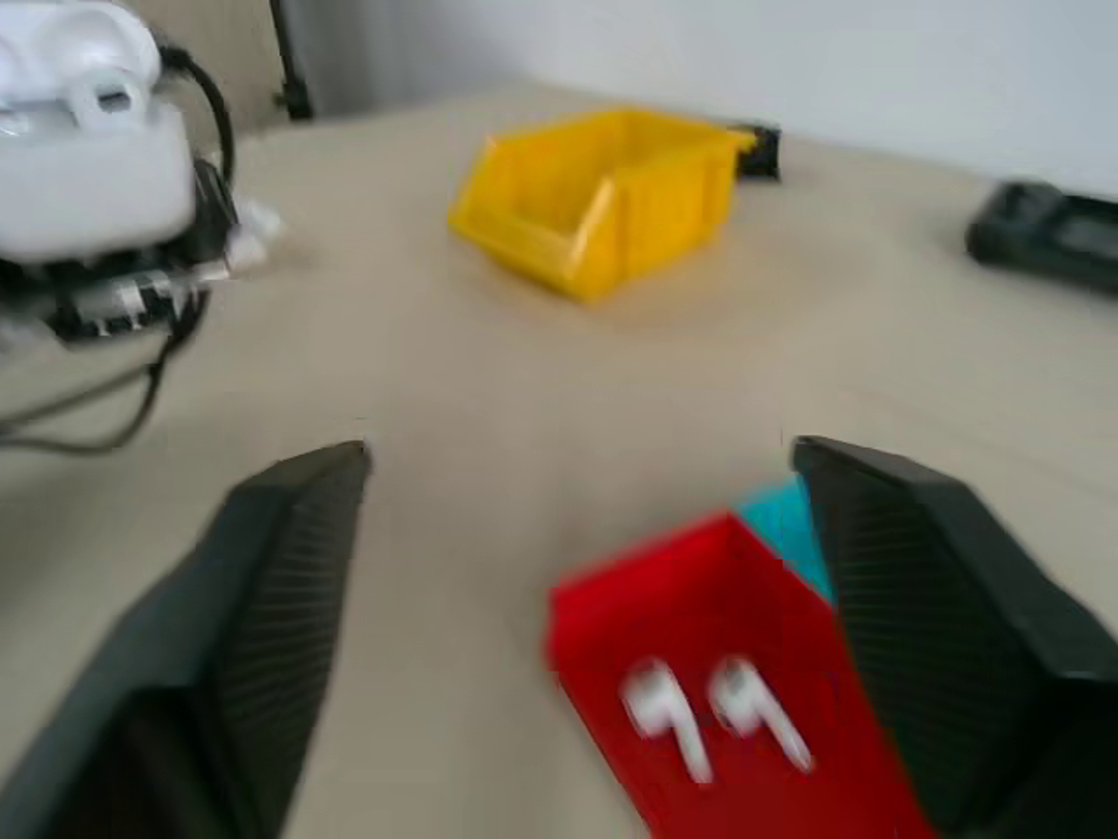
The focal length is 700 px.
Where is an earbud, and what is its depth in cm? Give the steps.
Location: (657, 707)
Edges: (649, 739), (694, 716)
Apparent size = √((694 - 649)² + (739 - 716)²) = 51 px
True size ≈ 1.6 cm
Distance = focal length · true size / apparent size = 700 · 1.6 / 51 = 22.0 cm
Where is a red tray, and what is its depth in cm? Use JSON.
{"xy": [696, 598], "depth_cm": 24.7}
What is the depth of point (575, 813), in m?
0.195
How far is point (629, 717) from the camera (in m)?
0.215
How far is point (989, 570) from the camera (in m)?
0.063
